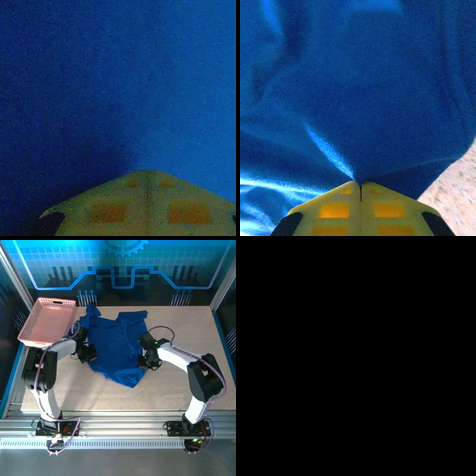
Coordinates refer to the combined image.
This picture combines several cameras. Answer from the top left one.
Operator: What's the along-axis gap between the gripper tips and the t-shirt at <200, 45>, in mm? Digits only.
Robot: 28
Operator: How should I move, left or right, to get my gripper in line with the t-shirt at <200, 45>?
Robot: right
